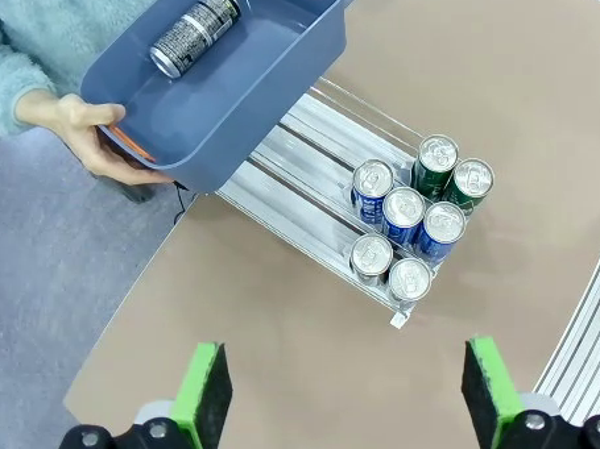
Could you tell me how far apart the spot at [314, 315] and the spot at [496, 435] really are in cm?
58.6 cm

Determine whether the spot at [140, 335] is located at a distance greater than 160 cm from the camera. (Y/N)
N

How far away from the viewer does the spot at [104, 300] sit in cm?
165.7 cm

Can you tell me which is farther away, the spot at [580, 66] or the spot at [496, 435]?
the spot at [580, 66]

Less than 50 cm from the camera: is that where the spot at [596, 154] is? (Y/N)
N

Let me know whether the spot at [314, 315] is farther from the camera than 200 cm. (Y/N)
N

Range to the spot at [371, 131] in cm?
73.8 cm

